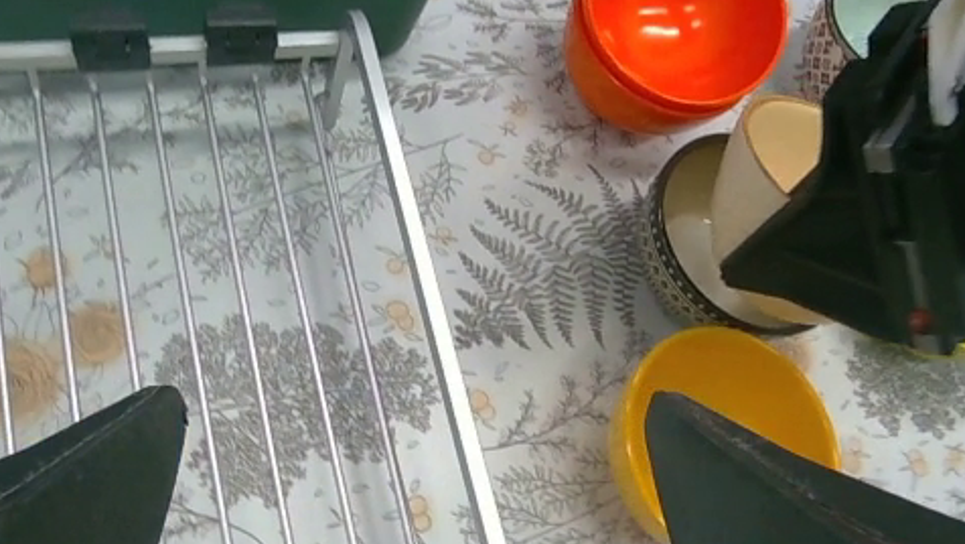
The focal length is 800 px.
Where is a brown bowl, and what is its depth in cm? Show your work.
Location: (690, 291)
Endpoints: (668, 162), (740, 330)
Apparent span = √((740 - 668)² + (330 - 162)²) = 183 px
Physical span ≈ 9.1 cm
Distance from the camera = focal length × physical span / apparent span = 800 × 9.1 / 183 = 39.8 cm
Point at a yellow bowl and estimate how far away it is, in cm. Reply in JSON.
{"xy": [730, 372], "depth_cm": 38.6}
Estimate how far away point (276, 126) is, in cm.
41.6
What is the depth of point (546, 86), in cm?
47.2
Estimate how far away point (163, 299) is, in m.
0.369
